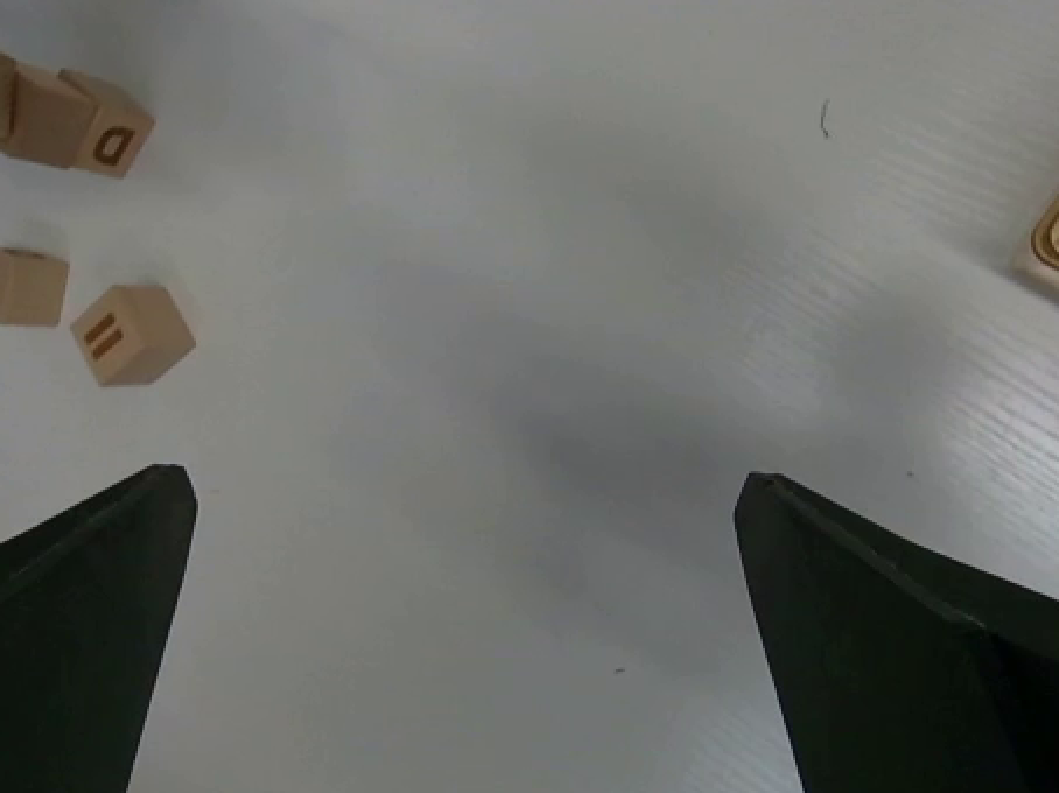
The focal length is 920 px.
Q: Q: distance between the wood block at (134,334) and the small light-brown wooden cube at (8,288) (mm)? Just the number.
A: 72
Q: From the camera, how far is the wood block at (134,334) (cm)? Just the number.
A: 35.6
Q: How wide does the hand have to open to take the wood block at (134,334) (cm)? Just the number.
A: 4.0
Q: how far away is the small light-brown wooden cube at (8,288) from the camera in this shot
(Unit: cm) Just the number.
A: 38.3
